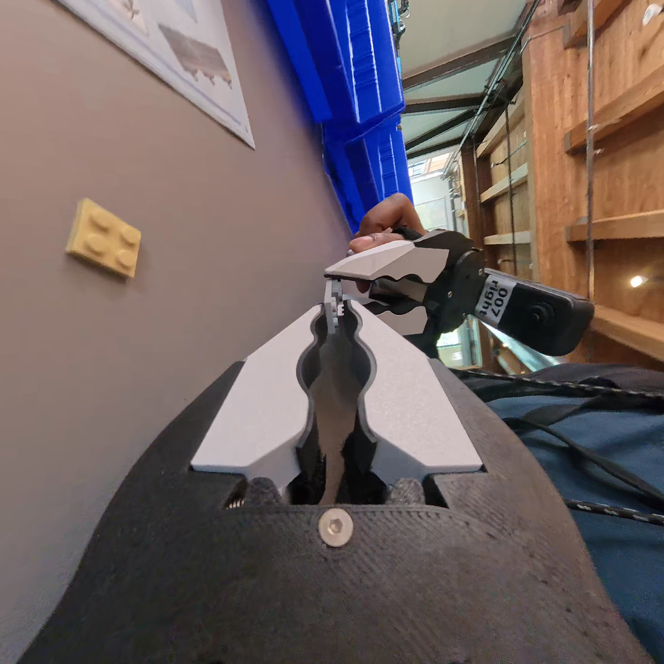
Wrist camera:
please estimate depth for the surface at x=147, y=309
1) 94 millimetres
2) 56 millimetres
1) 94 millimetres
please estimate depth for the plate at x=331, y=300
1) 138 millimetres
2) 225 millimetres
1) 138 millimetres
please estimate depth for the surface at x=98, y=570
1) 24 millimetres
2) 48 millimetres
2) 48 millimetres
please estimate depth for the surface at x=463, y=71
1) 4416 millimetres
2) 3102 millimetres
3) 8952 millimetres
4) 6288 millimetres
1) 4416 millimetres
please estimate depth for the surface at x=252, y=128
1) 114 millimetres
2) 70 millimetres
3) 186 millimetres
3) 186 millimetres
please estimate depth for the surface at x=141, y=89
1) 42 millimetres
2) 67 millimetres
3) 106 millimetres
3) 106 millimetres
